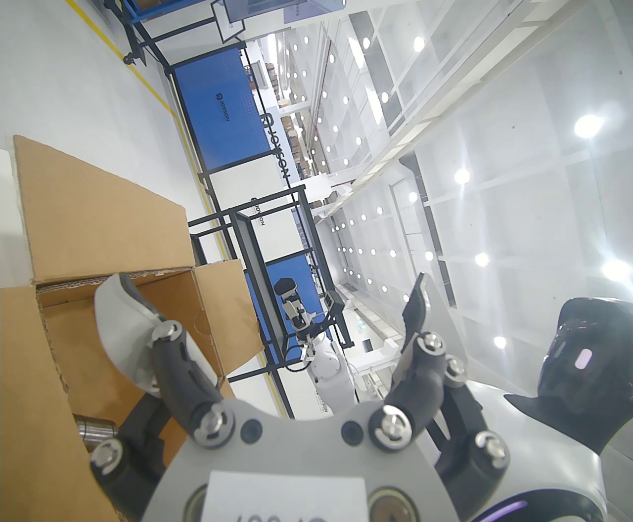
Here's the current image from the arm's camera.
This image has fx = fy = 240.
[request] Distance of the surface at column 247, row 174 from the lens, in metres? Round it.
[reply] 3.2 metres
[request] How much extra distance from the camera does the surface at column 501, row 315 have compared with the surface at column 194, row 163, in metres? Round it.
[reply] 1.5 metres
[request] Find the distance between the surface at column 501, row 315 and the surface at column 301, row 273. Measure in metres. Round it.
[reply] 4.2 metres
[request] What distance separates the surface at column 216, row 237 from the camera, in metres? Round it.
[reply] 3.0 metres
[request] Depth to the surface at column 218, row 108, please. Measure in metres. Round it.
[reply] 3.0 metres
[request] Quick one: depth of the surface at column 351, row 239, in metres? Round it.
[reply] 7.2 metres
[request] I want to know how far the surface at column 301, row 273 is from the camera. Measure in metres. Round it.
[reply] 3.3 metres
